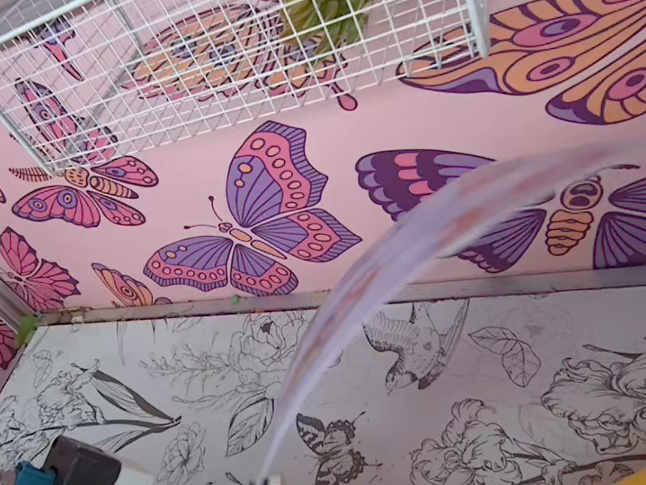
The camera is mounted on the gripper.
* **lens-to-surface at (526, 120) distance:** 18.1 inches
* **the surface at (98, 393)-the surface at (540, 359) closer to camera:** The surface at (540, 359)
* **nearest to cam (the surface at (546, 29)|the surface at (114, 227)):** The surface at (546, 29)
